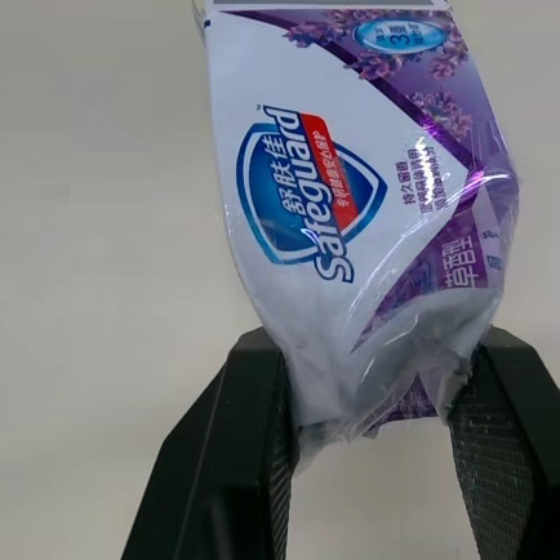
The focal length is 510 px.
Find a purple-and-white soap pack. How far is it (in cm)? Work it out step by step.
Position in the image: (370, 182)
Endpoints: (227, 228), (507, 153)
Size in the image = sqrt((507 - 227)^2 + (228 - 153)^2) = 290 px
Actual size: about 5.2 cm
Depth = focal length * actual size / size in the image = 510 * 5.2 / 290 = 9.1 cm
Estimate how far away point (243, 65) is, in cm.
9.6
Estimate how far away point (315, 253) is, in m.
0.081
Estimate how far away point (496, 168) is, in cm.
8.9
